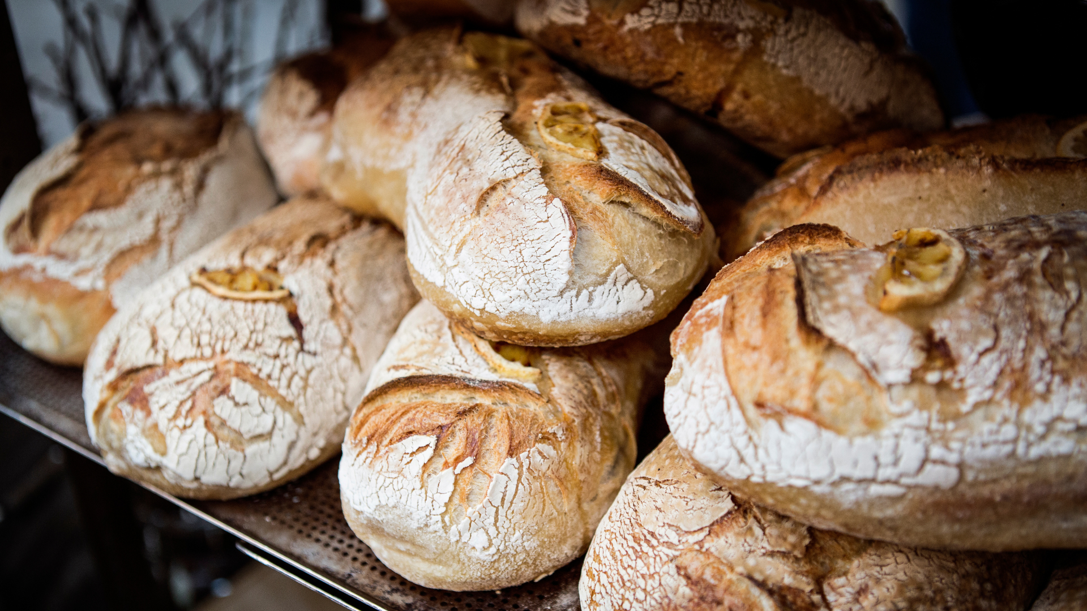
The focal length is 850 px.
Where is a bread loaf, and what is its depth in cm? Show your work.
Pixel: (518, 192)
Edge pixels: (352, 84), (681, 296)
Apparent size = sqrt((681 - 352)**2 + (296 - 84)**2) = 391 px
Physical size ~ 19.0 cm
Depth = focal length * physical size / apparent size = 850 * 19.0 / 391 = 41.3 cm
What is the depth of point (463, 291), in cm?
40.0
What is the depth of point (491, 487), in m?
0.389
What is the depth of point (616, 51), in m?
0.465
